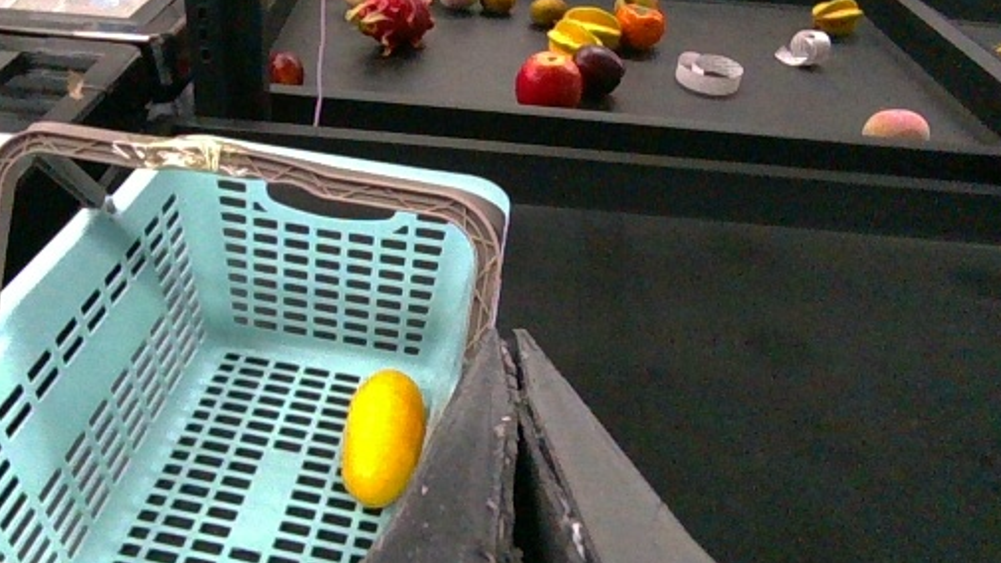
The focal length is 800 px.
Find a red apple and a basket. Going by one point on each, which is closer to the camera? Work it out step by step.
Red apple: pixel (548, 80), depth ≈ 112.5 cm
Basket: pixel (111, 486), depth ≈ 56.7 cm
Comparison: 56.7 < 112.5
Answer: basket
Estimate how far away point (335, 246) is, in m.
0.664
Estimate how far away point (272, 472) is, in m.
0.607
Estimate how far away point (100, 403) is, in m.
0.547
